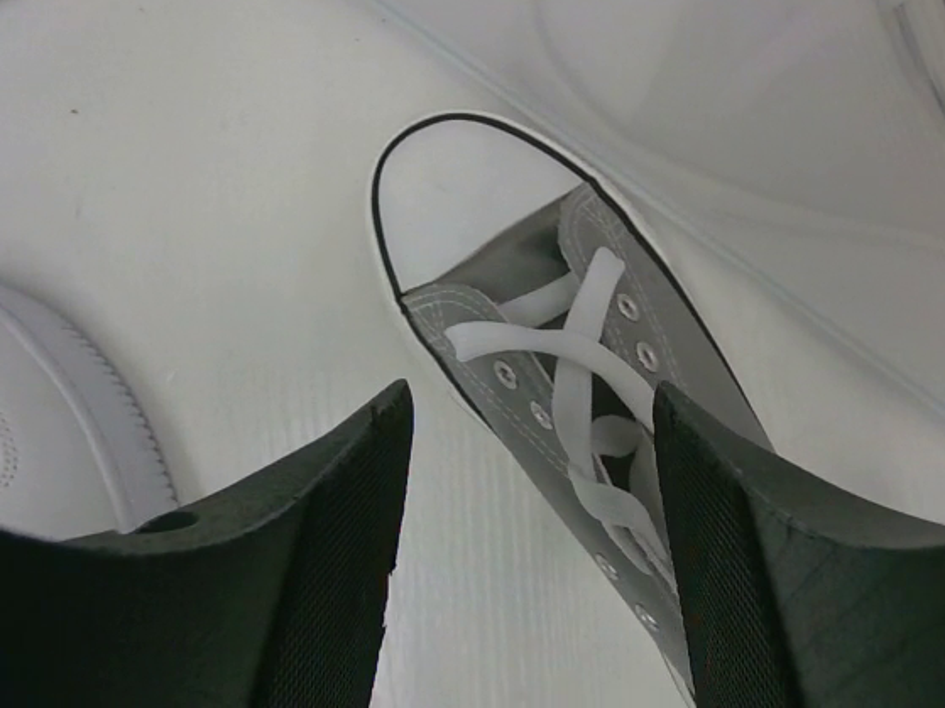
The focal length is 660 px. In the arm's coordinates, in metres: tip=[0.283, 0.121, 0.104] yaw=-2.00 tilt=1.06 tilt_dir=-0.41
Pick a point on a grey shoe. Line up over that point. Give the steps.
Grey shoe: at (543, 301)
Spot straight below the gripper: (536, 403)
Error right in the image ≈ 0.002 m
Error up in the image ≈ 0.032 m
Image right, in the arm's axes = (cos(yaw), sin(yaw)) = (cos(-2.00), sin(-2.00)) = (-0.416, -0.909)
Image up, in the arm's axes = (-sin(yaw), cos(yaw)) = (0.909, -0.416)
Move = error right × image right + error up × image up = 0.002 × (-0.416, -0.909) + 0.032 × (0.909, -0.416) = (0.028, -0.015) m
New position = tip + move = (0.283, 0.121) + (0.028, -0.015) = (0.311, 0.106) m
Distance to move = √(0.028² + (-0.015)²) = 0.032 m
Lined up before moving (within 0.02 m)? 0.032 ≥ 0.02, so no
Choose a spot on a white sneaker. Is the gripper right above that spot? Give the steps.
White sneaker: at (80, 458)
Spot straight below the gripper: (536, 403)
Error right in the image ≈ -0.151 m
Error up in the image ≈ -0.014 m
Image right, in the arm's axes = (cos(yaw), sin(yaw)) = (cos(-2.00), sin(-2.00)) = (-0.416, -0.909)
Image up, in the arm's axes = (-sin(yaw), cos(yaw)) = (0.909, -0.416)
Move = error right × image right + error up × image up = -0.151 × (-0.416, -0.909) + (-0.014) × (0.909, -0.416) = (0.050, 0.143) m
New position = tip + move = (0.283, 0.121) + (0.050, 0.143) = (0.333, 0.264) m
Distance to move = √(0.050² + 0.143²) = 0.151 m
Lined up (within 0.02 m)? 0.151 ≥ 0.02, so no
